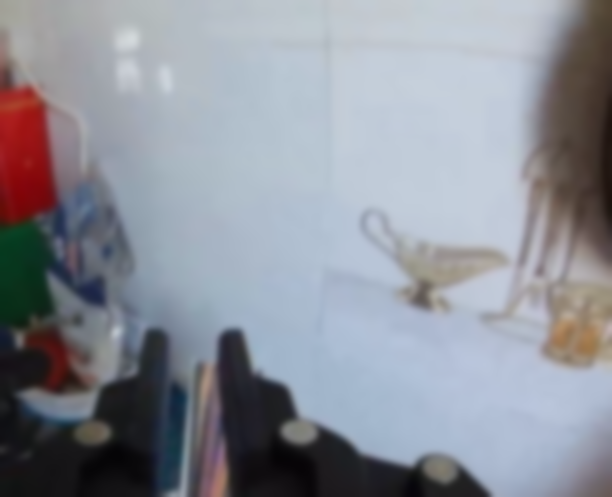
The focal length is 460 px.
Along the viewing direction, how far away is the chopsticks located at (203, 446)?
approx. 394 mm
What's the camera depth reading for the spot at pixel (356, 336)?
approx. 456 mm
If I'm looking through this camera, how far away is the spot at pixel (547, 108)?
approx. 297 mm
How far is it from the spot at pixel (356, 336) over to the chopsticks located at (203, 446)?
approx. 183 mm
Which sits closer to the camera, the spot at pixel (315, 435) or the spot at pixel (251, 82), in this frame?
the spot at pixel (315, 435)
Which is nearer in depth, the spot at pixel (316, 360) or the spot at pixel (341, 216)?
the spot at pixel (341, 216)
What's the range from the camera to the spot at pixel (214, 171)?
approx. 469 mm
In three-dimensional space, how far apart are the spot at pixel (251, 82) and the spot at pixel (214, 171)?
approx. 108 mm
